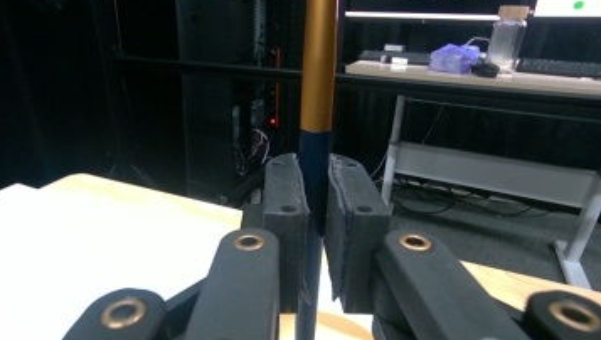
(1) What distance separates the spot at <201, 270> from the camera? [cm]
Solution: 36.9 cm
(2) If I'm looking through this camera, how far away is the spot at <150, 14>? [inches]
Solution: 50.2 in
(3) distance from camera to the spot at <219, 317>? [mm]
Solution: 52 mm
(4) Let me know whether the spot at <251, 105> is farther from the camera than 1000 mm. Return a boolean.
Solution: true
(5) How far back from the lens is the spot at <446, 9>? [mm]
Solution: 1412 mm
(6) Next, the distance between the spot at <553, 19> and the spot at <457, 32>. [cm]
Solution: 30.2 cm
